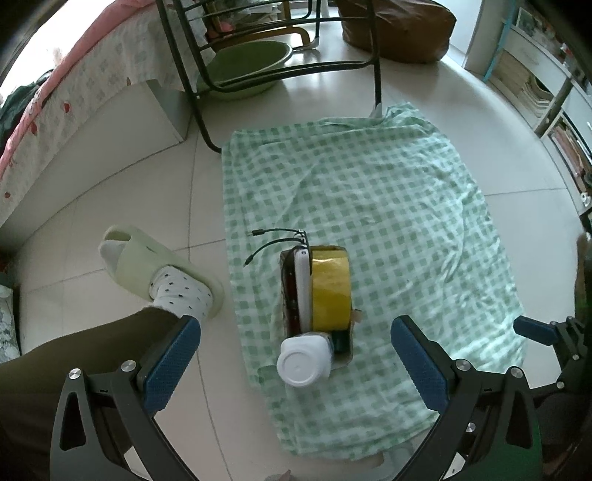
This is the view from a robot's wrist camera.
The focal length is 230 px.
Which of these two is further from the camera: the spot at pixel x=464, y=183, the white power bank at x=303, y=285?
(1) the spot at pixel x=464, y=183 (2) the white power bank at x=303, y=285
1
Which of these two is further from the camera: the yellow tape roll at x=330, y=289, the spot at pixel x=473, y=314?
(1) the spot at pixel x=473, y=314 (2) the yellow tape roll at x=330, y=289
1
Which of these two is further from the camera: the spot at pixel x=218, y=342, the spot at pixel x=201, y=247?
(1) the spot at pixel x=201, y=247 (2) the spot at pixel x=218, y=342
1
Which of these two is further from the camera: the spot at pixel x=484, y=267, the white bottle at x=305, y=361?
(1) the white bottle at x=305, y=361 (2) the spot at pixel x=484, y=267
2
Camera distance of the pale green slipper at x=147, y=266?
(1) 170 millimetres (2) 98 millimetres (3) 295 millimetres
3
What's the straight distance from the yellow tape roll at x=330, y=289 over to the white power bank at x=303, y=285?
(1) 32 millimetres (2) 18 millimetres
1
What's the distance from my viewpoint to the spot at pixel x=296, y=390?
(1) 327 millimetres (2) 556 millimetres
1
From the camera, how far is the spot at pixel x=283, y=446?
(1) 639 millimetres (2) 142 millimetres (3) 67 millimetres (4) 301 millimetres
4
